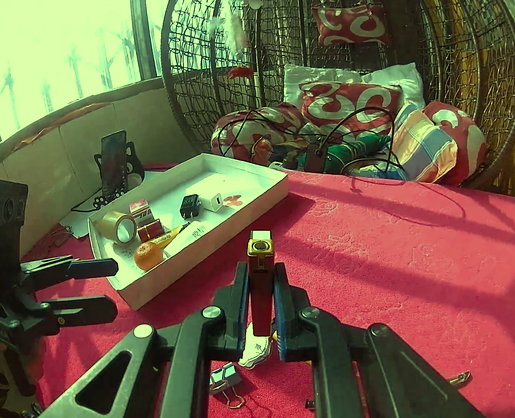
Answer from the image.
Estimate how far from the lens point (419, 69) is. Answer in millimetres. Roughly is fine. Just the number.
564
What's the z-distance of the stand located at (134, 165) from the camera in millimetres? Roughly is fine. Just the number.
467
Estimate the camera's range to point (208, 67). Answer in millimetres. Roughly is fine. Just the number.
669
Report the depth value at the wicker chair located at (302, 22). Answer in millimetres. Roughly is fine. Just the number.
711
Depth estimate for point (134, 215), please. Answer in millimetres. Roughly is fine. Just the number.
321
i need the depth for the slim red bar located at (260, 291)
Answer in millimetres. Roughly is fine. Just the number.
111
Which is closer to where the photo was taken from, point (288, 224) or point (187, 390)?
point (187, 390)
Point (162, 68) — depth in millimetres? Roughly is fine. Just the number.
518
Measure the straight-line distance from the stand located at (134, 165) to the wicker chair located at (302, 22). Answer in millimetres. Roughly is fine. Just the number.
880
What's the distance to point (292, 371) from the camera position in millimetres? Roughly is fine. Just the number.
152
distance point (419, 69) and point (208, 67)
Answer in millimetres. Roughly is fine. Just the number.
782
